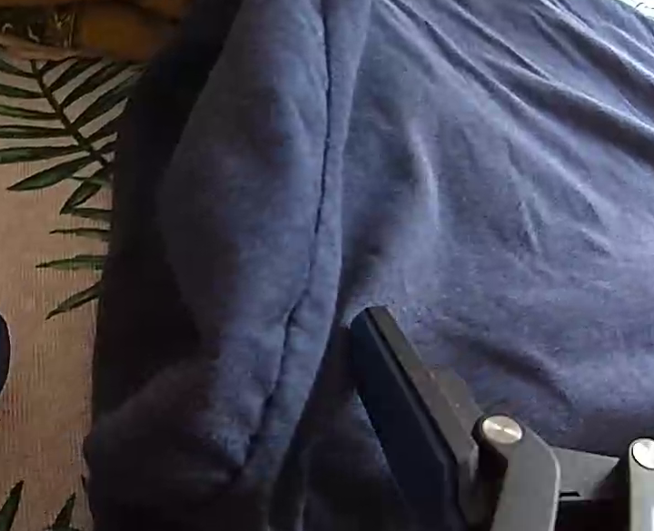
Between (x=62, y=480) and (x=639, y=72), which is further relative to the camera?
(x=639, y=72)

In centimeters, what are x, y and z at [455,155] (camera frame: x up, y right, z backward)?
(3.5, 4.4, -18.3)

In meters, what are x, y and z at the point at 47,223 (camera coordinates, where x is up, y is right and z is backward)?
(0.010, -0.075, -0.137)

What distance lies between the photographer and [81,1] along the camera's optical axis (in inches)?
6.06

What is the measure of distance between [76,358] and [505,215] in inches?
5.28

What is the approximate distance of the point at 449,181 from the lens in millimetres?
176

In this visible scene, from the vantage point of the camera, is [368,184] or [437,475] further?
[368,184]

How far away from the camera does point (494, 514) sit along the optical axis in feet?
0.225

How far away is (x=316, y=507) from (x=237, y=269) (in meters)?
0.053

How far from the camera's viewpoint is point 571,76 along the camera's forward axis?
0.832 ft

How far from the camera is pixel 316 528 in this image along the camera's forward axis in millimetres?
108

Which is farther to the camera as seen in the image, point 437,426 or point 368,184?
point 368,184

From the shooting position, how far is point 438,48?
0.227 meters

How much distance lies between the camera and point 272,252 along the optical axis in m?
0.105

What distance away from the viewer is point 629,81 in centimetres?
27.0

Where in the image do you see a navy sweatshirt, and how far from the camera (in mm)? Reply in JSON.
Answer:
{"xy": [511, 182], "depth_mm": 185}

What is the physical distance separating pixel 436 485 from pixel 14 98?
0.169 m

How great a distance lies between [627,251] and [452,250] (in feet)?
0.268
